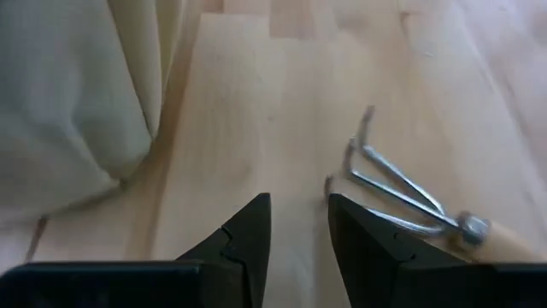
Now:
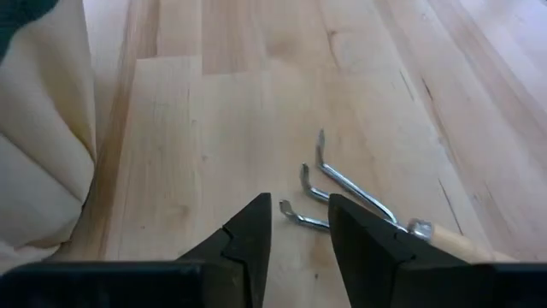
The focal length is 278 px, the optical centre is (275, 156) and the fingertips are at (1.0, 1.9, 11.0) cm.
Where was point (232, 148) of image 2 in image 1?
[296, 112]
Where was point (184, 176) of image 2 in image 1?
[247, 132]
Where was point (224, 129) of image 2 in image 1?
[289, 92]
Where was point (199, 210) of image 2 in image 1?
[260, 170]
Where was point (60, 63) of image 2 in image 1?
out of view
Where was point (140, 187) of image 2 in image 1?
[202, 136]
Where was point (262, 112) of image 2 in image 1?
[328, 81]
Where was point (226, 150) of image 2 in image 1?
[290, 113]
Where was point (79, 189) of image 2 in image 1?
[151, 125]
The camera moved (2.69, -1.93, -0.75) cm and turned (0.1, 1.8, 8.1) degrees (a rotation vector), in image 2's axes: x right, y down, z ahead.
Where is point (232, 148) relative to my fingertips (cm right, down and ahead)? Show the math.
Match in image 1: (296, 112)
Lens distortion: small
Corrected for the turn = (296, 112) rotated by (-0.1, -1.8, -8.1) degrees = (281, 111)
Parallax in x = 281 − 232 = 49 px
Pixels from centre = 281 − 275 = 6 px
Depth = (focal length × move right − pixels from centre × move ahead) ÷ parallax = (278 × 2.69 − 6 × (-0.75)) ÷ 49 = (747.82 − (-4.5)) ÷ 49 = 752.32 ÷ 49 = 15.4 cm
Right of the camera = (x − centre x) × depth ÷ focal length = (232 − 275) × 15.4 ÷ 278 = -2.4 cm
Down from the camera = (y − centre y) × depth ÷ focal length = (148 − 156) × 15.4 ÷ 278 = -0.4 cm
From the fingertips = (right, down, depth) − fingertips = (-2.4, -0.4, 15.4) − (1.0, 1.9, 11.0) = (-3.4, -2.3, 4.4) cm
Between the fingers? no
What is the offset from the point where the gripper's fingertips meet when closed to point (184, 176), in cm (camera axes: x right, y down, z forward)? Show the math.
Match in image 1: (247, 132)
Lens distortion: small
Corrected for the turn = (247, 132) rotated by (-0.1, -1.8, -8.1) degrees = (235, 137)
Parallax in x = 235 − 184 = 51 px
Pixels from centre = 235 − 275 = -40 px
Depth = (focal length × move right − pixels from centre × move ahead) ÷ parallax = (278 × 2.69 − (-40) × (-0.75)) ÷ 51 = (747.82 − 30) ÷ 51 = 717.82 ÷ 51 = 14.1 cm
Right of the camera = (x − centre x) × depth ÷ focal length = (184 − 275) × 14.1 ÷ 278 = -4.6 cm
Down from the camera = (y − centre y) × depth ÷ focal length = (176 − 156) × 14.1 ÷ 278 = 1.0 cm
From the fingertips = (right, down, depth) − fingertips = (-4.6, 1.0, 14.1) − (1.0, 1.9, 11.0) = (-5.6, -0.9, 3.1) cm
Between the fingers? no
